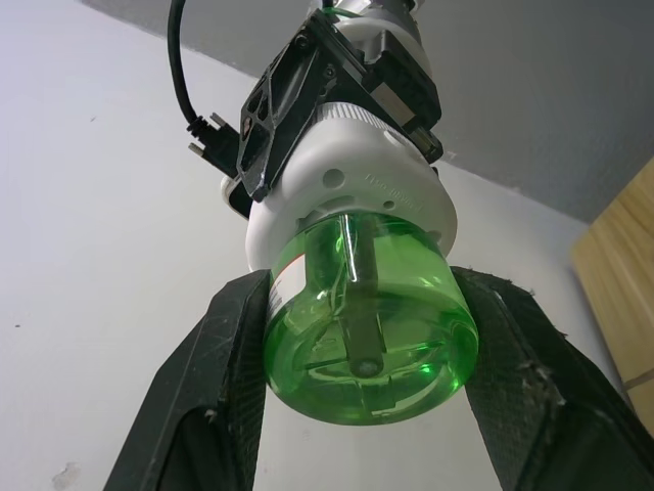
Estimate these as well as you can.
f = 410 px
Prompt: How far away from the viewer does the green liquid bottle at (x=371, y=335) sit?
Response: 7.5 cm.

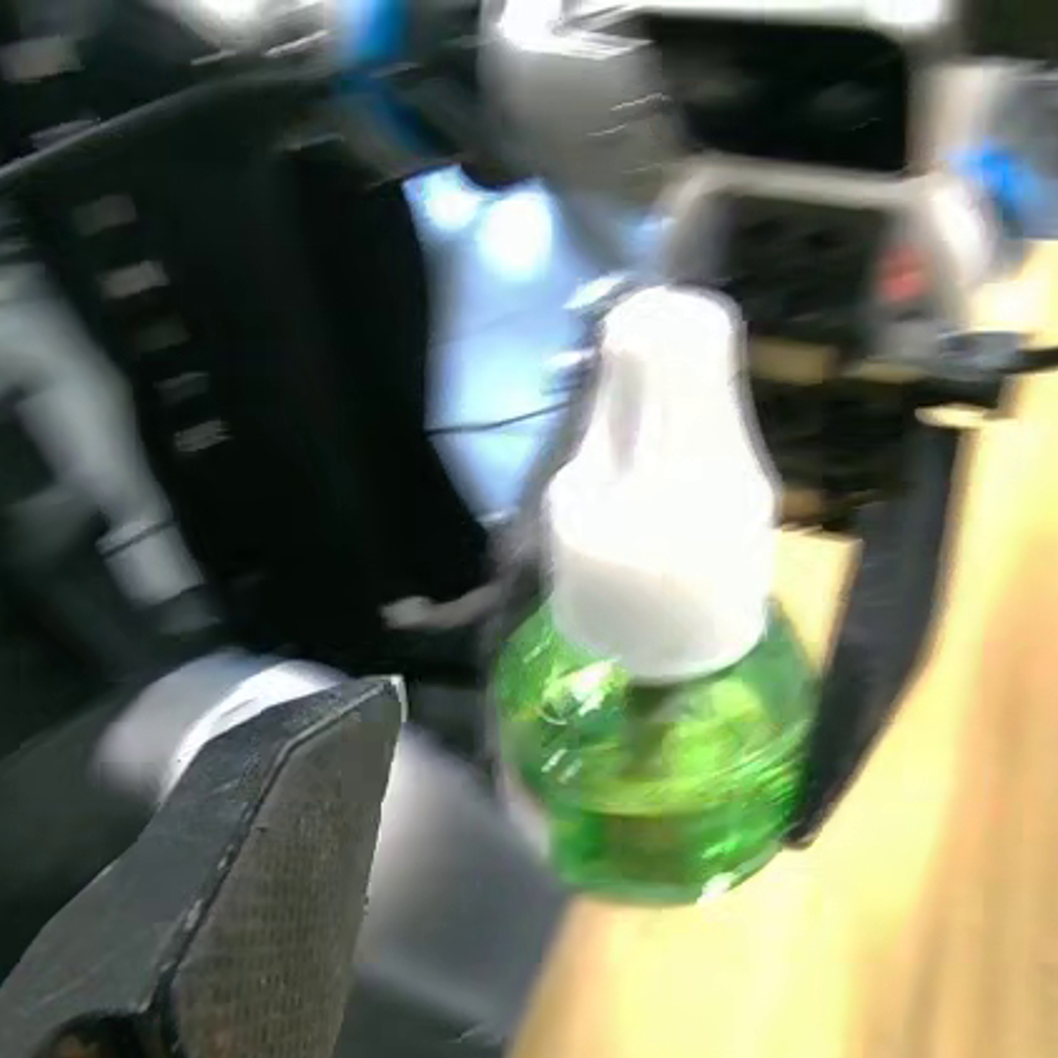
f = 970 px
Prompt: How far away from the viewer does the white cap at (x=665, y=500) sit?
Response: 10.2 cm.

